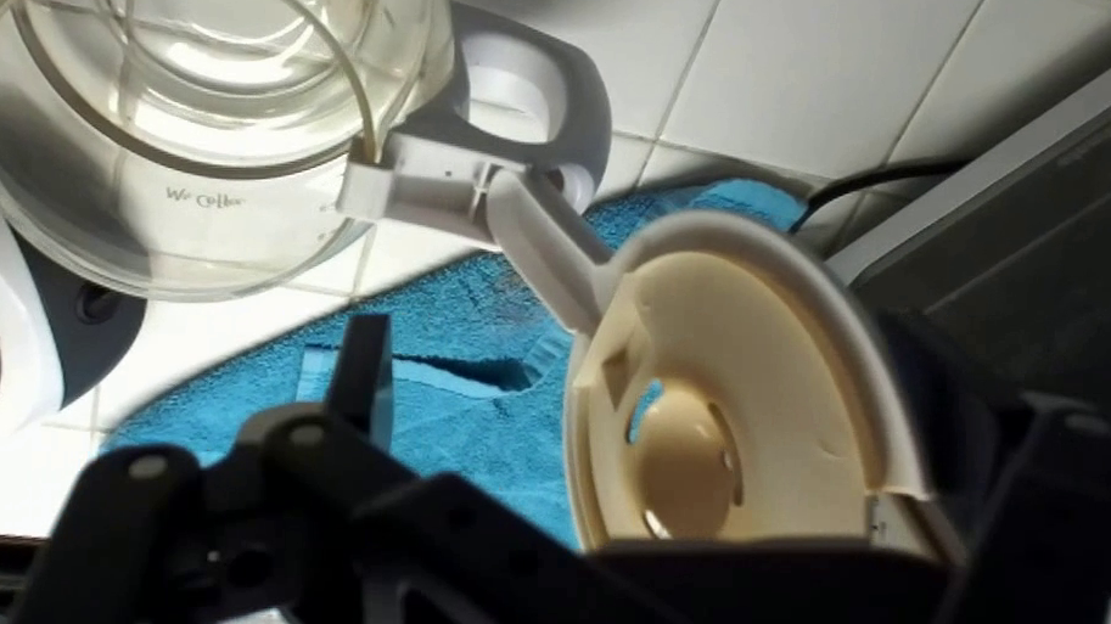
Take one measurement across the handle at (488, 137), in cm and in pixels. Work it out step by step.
Actual size ≈ 5.8 cm
Edges: (412, 112), (603, 175)
Size in pixels = sqrt((603 - 412)^2 + (175 - 112)^2) = 201 px
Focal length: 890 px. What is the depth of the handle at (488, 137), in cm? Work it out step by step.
Depth = focal length * actual size / size in pixels = 890 * 5.8 / 201 = 25.7 cm
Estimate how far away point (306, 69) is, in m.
0.357
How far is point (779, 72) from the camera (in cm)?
38.7
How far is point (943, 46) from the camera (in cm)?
38.8
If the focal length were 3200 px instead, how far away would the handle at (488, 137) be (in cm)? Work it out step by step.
Depth = focal length * actual size / size in pixels = 3200 * 5.8 / 201 = 92.3 cm
